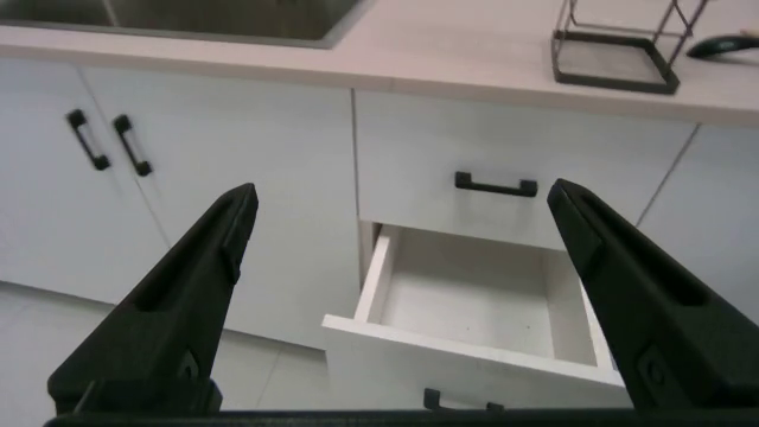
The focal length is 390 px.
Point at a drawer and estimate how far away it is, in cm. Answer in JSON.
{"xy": [428, 138], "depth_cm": 46.9}
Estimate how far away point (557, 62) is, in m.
0.432
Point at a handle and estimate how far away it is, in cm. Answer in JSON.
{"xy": [122, 123], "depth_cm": 55.9}
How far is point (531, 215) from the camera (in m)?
0.509
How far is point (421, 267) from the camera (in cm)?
75.0
